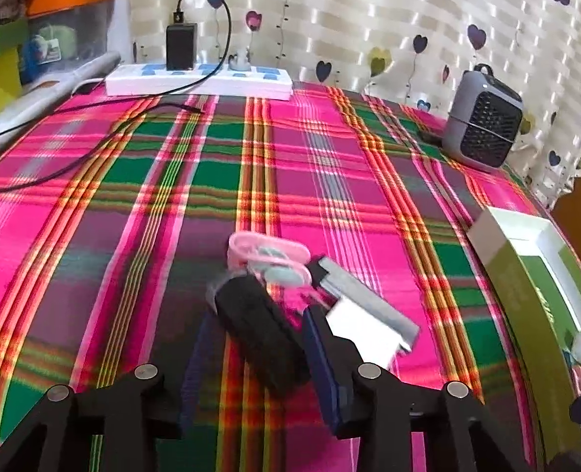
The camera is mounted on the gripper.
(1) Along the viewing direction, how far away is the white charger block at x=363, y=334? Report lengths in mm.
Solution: 141
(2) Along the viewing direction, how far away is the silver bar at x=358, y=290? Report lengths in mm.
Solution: 171
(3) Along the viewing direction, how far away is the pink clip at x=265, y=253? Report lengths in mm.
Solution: 169
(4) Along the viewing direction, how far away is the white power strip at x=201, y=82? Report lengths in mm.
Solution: 341
